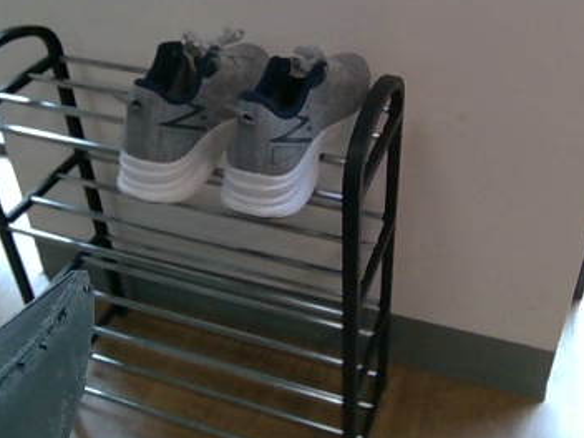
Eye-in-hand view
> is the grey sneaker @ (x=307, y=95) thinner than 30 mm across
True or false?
False.
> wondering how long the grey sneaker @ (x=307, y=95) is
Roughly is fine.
159 mm.
